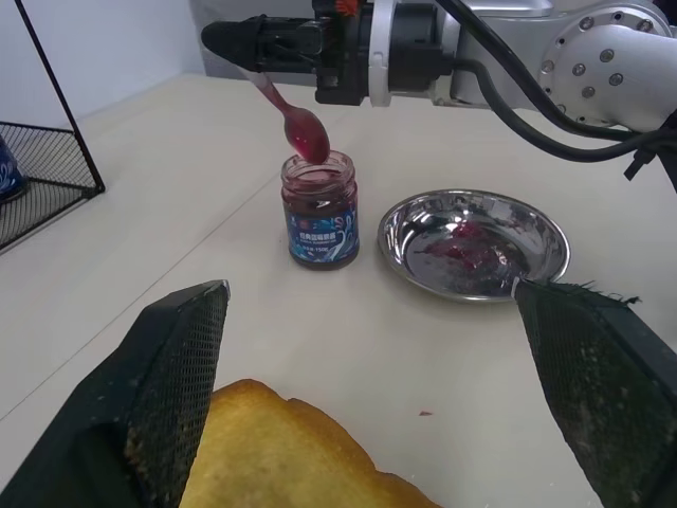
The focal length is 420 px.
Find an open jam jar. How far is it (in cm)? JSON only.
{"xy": [319, 212], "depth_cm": 28.9}
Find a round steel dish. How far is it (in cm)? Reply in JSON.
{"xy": [529, 227], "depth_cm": 32.6}
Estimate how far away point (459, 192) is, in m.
0.36
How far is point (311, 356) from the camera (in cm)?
26.7
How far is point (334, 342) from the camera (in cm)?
27.4
